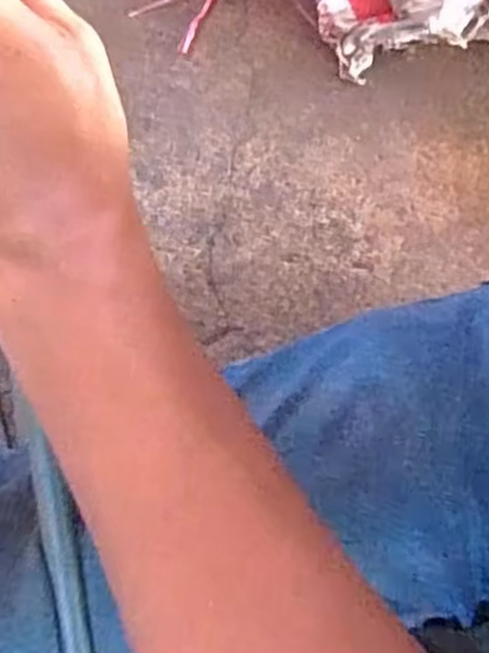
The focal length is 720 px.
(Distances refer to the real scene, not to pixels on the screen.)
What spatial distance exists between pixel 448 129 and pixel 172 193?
1.074ft

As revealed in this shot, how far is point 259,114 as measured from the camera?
0.813 m

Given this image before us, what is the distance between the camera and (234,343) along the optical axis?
750mm

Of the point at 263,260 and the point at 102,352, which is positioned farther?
the point at 263,260

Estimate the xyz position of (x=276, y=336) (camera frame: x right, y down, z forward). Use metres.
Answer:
(0.033, 0.007, 0.756)

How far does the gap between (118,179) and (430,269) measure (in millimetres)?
603

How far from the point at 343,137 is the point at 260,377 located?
0.515 metres

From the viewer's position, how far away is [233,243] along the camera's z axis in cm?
77.5

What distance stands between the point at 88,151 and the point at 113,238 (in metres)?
0.030

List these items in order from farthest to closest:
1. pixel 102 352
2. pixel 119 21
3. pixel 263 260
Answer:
pixel 119 21 > pixel 263 260 > pixel 102 352

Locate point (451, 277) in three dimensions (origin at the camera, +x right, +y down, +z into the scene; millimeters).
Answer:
(220, -56, 773)

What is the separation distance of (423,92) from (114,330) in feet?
2.376

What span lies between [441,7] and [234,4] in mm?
256

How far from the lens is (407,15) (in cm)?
75.9

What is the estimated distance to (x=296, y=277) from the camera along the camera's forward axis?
767 millimetres

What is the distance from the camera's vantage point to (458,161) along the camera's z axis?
80.5 centimetres

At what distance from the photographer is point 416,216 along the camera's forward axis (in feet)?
2.585

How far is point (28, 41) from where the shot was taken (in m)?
0.209

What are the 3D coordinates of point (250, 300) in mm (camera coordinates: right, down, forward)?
(6, -30, 761)

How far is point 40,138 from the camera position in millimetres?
209

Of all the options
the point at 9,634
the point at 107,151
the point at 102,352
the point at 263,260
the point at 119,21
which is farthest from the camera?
the point at 119,21

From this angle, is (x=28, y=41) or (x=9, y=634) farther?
(x=9, y=634)

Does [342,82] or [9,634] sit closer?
[9,634]
